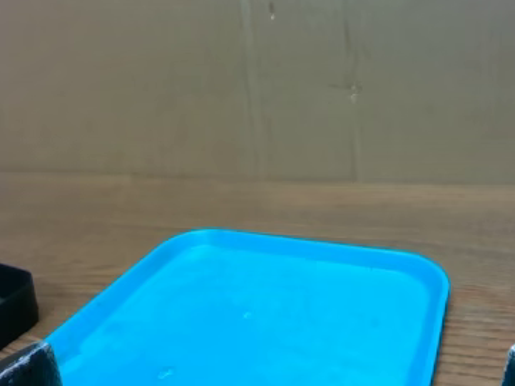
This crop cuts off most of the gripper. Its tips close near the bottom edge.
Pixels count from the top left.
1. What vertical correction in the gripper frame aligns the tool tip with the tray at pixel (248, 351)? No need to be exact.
down: 19 centimeters
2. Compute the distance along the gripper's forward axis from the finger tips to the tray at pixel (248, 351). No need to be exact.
21 centimeters
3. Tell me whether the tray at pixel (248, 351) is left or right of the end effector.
left
